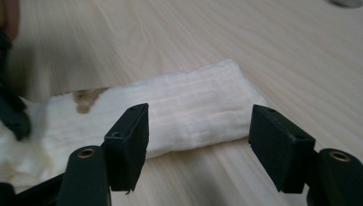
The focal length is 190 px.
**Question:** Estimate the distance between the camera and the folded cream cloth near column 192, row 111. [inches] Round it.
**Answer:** 6

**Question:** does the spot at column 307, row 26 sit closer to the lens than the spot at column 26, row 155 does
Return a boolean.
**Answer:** False

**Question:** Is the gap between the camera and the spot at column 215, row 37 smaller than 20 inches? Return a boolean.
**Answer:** True

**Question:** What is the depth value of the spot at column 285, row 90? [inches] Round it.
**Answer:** 7

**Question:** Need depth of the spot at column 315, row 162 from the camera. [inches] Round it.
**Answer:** 3

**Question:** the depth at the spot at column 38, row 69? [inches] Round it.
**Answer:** 8

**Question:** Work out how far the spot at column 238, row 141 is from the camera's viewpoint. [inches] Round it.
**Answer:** 6

